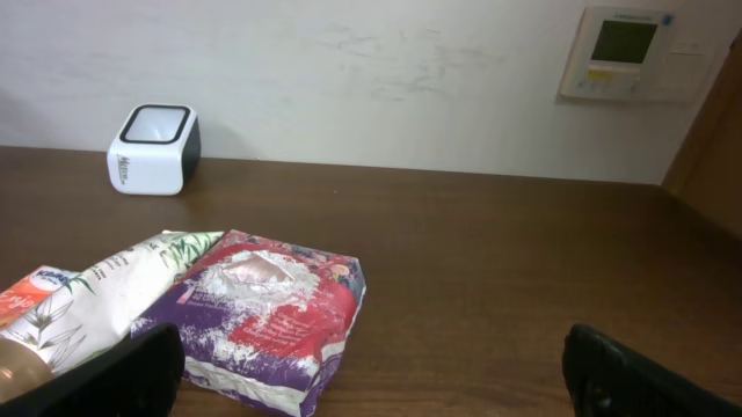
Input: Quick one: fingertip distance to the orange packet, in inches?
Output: 13.2 inches
